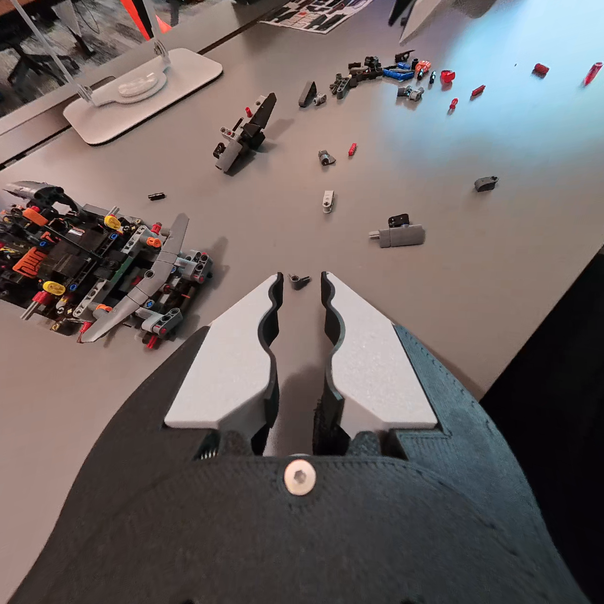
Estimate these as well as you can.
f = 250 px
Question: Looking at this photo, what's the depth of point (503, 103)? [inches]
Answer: It's roughly 10.0 in from the lens.

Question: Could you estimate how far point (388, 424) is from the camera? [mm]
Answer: That's 62 mm.

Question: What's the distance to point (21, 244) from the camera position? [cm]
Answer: 22.6 cm, roughly.

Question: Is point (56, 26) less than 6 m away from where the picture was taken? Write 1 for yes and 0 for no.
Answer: 1

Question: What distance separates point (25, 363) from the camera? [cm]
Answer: 20.5 cm.

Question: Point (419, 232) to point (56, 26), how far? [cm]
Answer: ~556.2 cm

